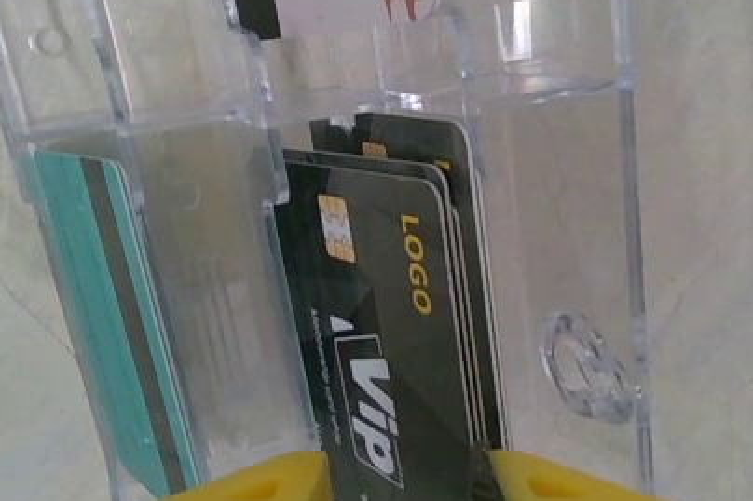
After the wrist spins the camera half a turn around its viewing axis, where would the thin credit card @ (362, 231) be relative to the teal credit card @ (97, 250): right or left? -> left
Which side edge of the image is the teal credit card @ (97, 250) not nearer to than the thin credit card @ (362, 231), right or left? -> right
